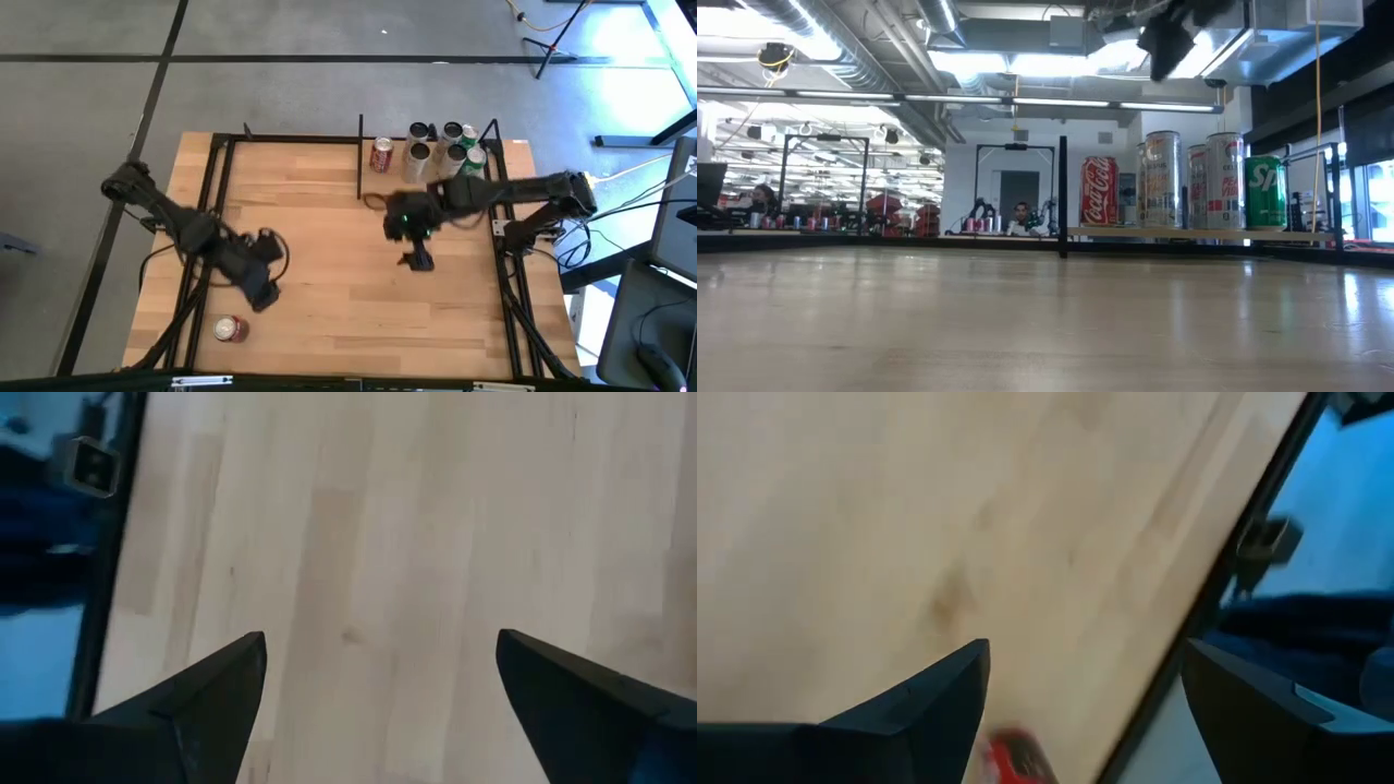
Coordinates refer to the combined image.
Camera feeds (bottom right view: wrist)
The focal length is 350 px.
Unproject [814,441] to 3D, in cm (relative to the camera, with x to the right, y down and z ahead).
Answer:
(-18.1, -11.6, 27.0)

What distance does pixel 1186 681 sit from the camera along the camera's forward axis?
0.099m

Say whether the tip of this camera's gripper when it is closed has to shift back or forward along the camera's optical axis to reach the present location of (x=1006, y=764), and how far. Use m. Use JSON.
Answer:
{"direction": "forward", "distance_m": 0.160}

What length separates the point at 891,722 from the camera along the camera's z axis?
5.8 centimetres

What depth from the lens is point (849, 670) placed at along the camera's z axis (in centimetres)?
29.1

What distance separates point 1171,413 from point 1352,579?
167.6cm

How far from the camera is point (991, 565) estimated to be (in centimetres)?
31.6

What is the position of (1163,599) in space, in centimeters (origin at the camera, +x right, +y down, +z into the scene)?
(12.1, 0.8, 37.0)

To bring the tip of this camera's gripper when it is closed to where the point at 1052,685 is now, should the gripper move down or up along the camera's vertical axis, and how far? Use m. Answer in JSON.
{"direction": "down", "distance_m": 0.072}

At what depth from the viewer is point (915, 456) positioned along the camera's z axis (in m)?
0.291

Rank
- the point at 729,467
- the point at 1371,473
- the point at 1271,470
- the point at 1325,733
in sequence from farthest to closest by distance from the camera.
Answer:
1. the point at 1371,473
2. the point at 1271,470
3. the point at 729,467
4. the point at 1325,733

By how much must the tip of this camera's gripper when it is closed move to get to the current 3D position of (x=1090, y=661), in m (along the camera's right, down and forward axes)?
(0.032, 0.051, 0.244)

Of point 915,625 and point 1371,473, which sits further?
point 1371,473

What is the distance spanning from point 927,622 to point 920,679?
0.796 ft

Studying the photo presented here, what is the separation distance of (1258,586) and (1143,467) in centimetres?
16.5

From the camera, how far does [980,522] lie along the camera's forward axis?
0.310 meters

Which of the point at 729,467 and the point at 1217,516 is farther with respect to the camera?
the point at 1217,516

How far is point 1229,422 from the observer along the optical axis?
374 mm

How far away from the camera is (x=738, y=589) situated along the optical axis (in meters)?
0.265

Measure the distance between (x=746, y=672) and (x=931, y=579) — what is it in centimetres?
15.6

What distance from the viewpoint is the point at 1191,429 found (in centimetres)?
36.2

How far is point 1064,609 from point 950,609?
10.5 centimetres

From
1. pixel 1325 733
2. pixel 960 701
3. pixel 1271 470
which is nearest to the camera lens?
pixel 1325 733

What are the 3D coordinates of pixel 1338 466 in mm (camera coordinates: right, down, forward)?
(1203, -519, 1446)

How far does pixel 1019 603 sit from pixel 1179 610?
0.175 m

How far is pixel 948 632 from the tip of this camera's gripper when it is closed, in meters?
0.225
